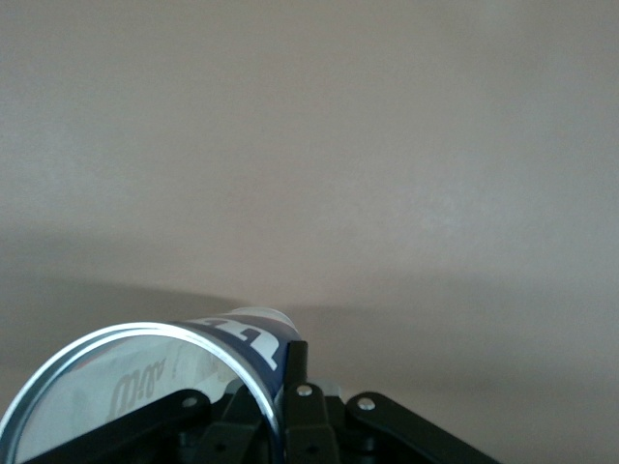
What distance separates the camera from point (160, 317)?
33.3 cm

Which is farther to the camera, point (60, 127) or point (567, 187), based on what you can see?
point (567, 187)

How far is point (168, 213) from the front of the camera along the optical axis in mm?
332

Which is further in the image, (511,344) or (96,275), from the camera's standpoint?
(511,344)

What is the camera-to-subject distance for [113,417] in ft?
0.554

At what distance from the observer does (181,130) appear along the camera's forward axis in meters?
0.332

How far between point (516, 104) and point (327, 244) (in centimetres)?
24.0

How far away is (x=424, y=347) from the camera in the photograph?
1.214 ft

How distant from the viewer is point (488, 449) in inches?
15.06

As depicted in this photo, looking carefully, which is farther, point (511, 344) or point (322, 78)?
point (511, 344)

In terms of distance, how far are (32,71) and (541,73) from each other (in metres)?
0.475

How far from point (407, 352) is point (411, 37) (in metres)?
0.306

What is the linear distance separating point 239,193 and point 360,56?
0.566ft

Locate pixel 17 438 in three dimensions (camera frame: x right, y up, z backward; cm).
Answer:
(-10.5, -7.2, -13.2)

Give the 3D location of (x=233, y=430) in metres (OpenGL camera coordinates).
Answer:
(-0.020, -0.049, -0.094)

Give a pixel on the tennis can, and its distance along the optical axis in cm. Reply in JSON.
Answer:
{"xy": [238, 337], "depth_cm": 13.8}

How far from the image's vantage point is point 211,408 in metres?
0.118

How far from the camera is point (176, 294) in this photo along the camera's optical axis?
1.098 feet
